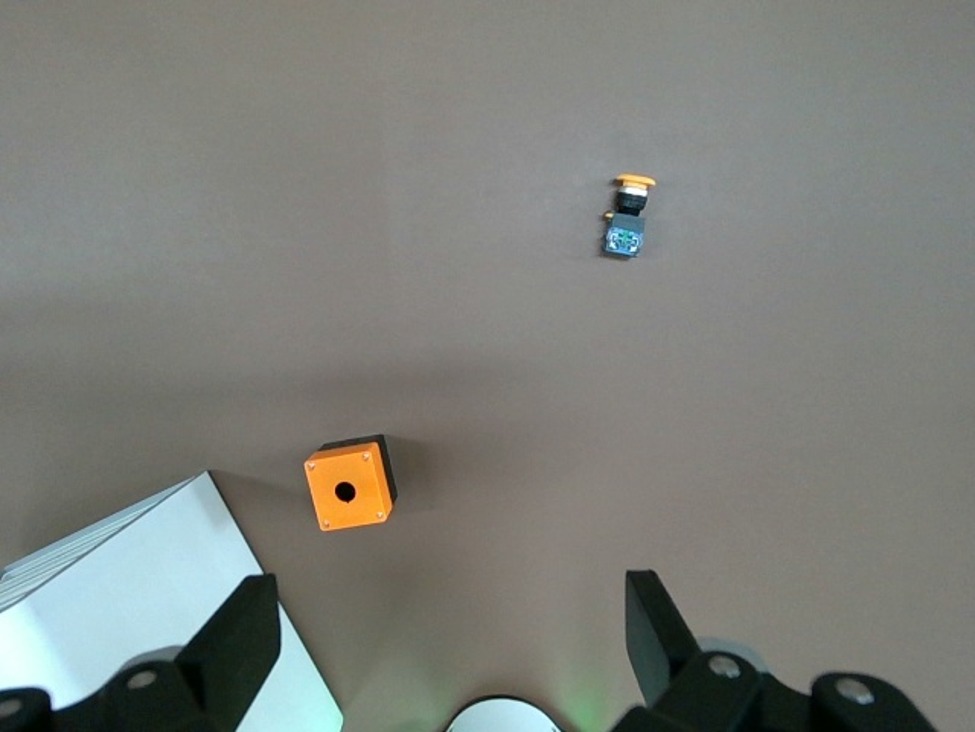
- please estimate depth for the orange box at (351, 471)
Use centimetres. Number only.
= 60.3
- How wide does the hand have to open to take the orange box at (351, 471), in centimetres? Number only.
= 8.2
